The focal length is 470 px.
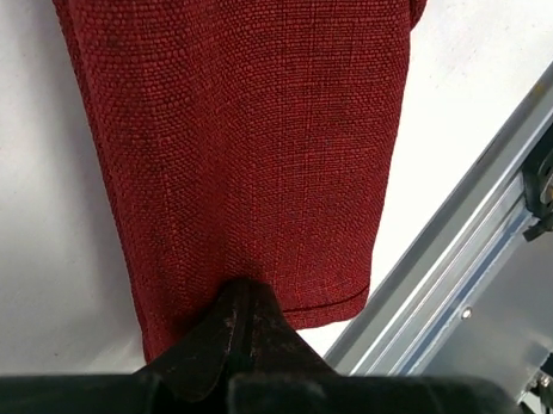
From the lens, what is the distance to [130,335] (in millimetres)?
135

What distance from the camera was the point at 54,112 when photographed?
0.095 meters

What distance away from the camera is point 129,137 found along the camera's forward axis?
0.318 ft

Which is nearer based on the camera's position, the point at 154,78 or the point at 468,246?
the point at 154,78

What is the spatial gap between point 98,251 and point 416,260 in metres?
0.173

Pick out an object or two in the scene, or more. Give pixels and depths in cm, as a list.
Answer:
- cloth (243, 102): 11.6 cm

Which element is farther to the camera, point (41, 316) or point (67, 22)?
point (41, 316)

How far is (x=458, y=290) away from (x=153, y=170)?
24.7cm

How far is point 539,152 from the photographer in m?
0.277

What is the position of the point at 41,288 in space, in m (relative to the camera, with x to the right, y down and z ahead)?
(-0.056, 0.019, 0.109)

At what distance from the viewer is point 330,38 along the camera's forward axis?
0.119m

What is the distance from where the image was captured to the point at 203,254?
0.402 feet

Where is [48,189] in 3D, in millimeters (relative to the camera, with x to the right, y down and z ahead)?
(-49, -4, 100)

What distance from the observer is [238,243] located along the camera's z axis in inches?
5.34

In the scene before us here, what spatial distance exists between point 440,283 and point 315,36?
199 mm

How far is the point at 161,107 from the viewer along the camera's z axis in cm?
9.7

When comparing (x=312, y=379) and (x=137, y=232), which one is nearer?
(x=312, y=379)

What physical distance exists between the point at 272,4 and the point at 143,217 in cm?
5.7
